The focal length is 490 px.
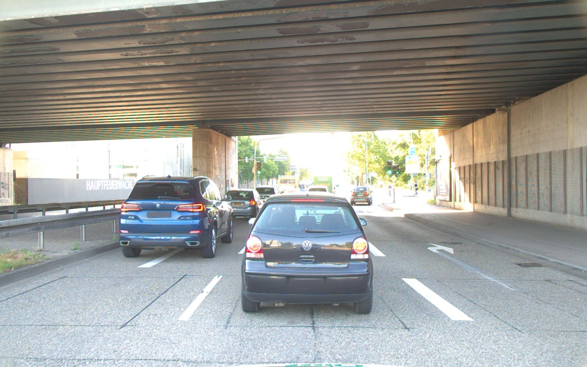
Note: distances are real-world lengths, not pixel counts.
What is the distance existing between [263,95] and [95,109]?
8674 millimetres

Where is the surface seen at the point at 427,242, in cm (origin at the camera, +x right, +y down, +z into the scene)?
(377, 172, 1441)

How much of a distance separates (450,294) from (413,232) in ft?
34.4

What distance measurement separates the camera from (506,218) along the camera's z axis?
1976 cm

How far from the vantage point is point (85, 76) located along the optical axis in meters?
16.3

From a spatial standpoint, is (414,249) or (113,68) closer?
(414,249)

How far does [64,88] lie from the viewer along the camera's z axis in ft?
61.1

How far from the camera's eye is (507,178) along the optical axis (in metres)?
21.5

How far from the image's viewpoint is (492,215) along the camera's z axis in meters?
22.0

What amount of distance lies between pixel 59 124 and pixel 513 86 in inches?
966

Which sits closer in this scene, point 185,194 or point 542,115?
point 185,194

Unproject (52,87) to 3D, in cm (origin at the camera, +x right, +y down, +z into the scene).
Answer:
(-892, -321, 1792)

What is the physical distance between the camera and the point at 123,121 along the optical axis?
28.0 metres

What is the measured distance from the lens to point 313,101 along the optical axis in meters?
22.1

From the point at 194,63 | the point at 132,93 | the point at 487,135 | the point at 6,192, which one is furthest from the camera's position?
the point at 6,192

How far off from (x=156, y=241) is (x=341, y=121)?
834 inches

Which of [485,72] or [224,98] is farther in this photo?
[224,98]

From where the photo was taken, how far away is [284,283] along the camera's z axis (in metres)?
5.46

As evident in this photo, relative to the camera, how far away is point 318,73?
657 inches

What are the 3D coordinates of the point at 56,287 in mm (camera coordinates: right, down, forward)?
(-3743, 1576, 7645)

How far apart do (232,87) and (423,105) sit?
404 inches

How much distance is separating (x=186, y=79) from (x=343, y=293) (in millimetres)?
12976

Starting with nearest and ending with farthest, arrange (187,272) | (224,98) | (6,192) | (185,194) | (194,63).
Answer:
(187,272), (185,194), (194,63), (224,98), (6,192)
